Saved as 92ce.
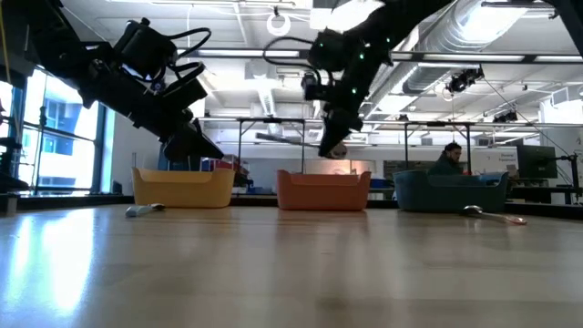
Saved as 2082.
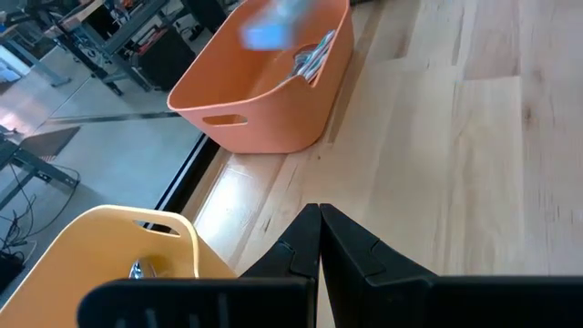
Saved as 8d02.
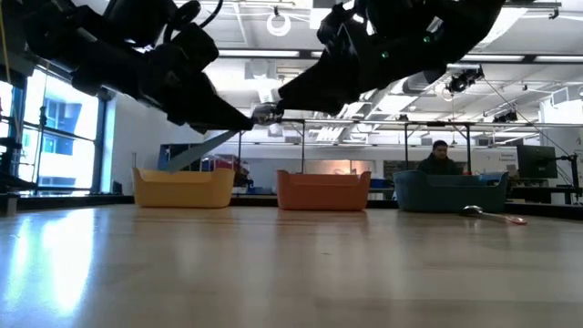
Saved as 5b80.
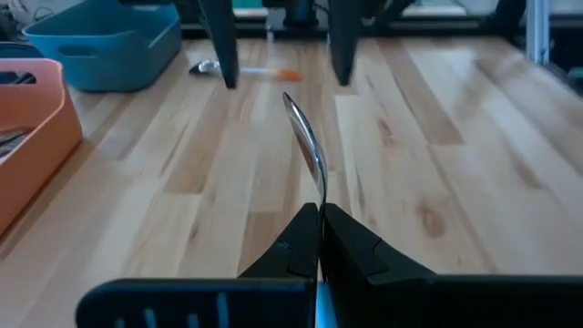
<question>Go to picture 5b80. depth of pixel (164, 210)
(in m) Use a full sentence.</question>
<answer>The estimated depth of pixel (164, 210) from the camera is 0.25 metres.</answer>
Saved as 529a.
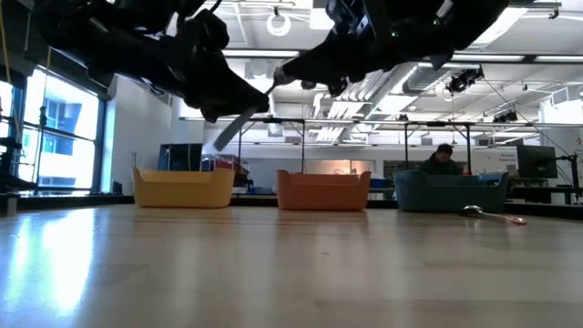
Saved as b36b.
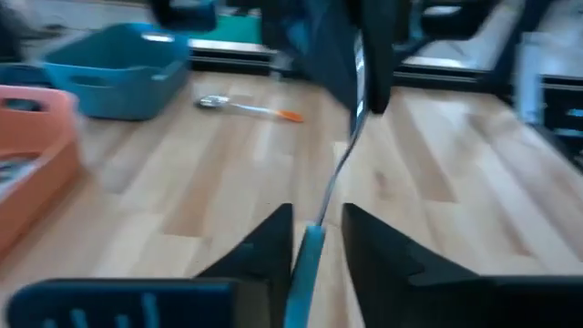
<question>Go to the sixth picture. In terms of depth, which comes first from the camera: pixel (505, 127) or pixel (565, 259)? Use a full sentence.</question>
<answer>In the depth comparison of pixel (505, 127) and pixel (565, 259), the closer one is pixel (565, 259).</answer>
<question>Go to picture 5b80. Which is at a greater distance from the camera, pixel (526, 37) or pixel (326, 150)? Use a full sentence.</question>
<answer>Of pixel (526, 37) and pixel (326, 150), the one farther from the camera is pixel (526, 37).</answer>
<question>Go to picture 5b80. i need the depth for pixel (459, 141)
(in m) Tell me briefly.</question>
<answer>The camera depth at pixel (459, 141) is 0.32 metres.</answer>
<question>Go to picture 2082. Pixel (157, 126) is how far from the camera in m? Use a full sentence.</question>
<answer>Relative to the camera, pixel (157, 126) sits at a depth of 2.38 metres.</answer>
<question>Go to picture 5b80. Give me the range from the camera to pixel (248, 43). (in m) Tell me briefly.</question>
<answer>Pixel (248, 43) has a depth from the camera of 0.52 metres.</answer>
